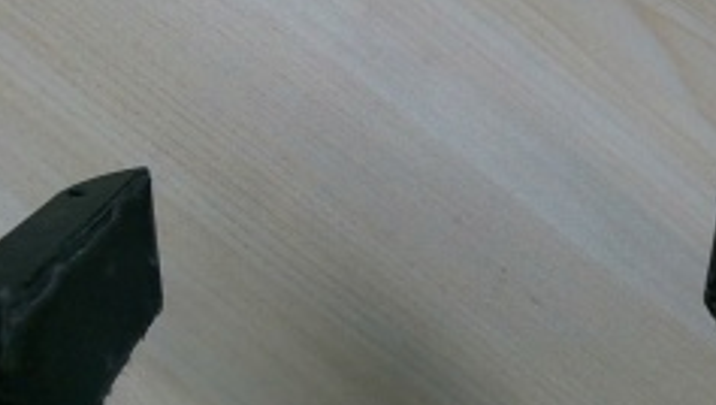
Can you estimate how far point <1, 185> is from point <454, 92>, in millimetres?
111 mm
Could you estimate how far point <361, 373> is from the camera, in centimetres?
15 cm
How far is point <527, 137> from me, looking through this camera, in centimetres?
17 cm
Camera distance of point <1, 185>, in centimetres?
15 cm
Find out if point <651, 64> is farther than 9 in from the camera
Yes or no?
no
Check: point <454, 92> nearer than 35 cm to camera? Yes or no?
yes
